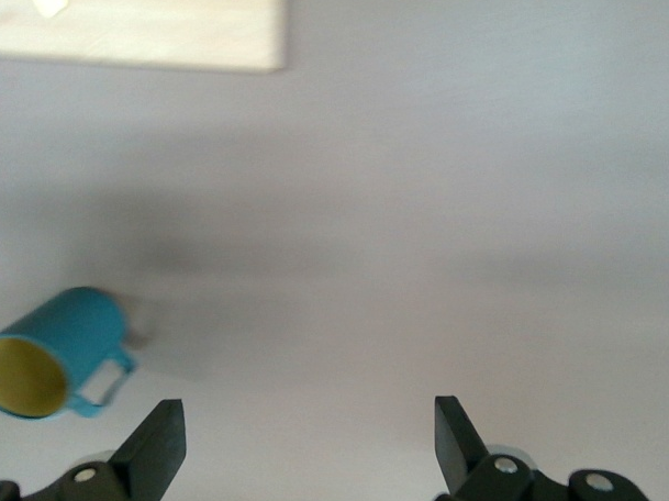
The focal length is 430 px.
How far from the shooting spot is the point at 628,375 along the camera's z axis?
1.404 ft

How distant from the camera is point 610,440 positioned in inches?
17.87

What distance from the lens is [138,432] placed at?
0.409 feet

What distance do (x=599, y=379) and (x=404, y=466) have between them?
0.742ft

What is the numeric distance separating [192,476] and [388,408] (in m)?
0.241

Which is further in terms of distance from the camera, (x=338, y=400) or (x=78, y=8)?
(x=338, y=400)

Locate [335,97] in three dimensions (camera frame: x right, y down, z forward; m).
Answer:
(0.001, -0.127, 0.352)

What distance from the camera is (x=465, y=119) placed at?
0.354 meters

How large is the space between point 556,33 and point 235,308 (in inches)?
14.41

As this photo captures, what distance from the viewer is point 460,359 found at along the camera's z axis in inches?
16.85

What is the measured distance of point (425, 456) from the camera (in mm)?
468

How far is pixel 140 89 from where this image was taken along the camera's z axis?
355 millimetres

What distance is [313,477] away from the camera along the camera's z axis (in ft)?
1.584

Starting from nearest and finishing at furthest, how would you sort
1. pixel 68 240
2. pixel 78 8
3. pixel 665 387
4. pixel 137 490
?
1. pixel 137 490
2. pixel 78 8
3. pixel 68 240
4. pixel 665 387

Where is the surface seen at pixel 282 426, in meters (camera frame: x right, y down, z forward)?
(-0.056, 0.192, 0.461)

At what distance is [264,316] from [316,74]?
0.229 meters

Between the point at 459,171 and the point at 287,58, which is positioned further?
the point at 459,171

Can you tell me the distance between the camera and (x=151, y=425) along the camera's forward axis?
0.129 meters

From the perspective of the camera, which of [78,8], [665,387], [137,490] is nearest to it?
[137,490]

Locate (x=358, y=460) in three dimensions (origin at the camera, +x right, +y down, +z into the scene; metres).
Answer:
(0.027, 0.236, 0.473)

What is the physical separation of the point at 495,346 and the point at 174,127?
1.197 feet

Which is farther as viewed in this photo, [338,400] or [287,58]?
[338,400]
